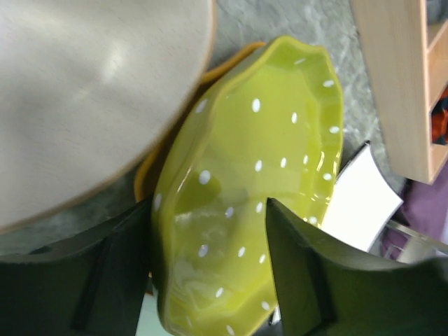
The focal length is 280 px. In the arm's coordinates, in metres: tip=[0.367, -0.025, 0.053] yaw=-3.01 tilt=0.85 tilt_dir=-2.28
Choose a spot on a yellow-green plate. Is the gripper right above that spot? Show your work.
Yellow-green plate: pixel (260, 138)
Where the gripper would land: (207, 199)
Gap right in the image: about 0.044 m
Gap up in the image: about 0.027 m
Image right, in the arm's axes = (cos(yaw), sin(yaw)) = (cos(-3.01), sin(-3.01)) = (-0.991, -0.131)
Image up, in the arm's axes = (-sin(yaw), cos(yaw)) = (0.131, -0.991)
Move = gap right * image right + gap up * image up = 0.044 * (-0.991, -0.131) + 0.027 * (0.131, -0.991) = (-0.040, -0.033) m
Target = tip + move = (0.367, -0.025) + (-0.040, -0.033) = (0.327, -0.058) m
Distance to move = sqrt((-0.040)^2 + (-0.033)^2) = 0.052 m
Lined up (within 0.02 m)? 0.052 >= 0.02, so no
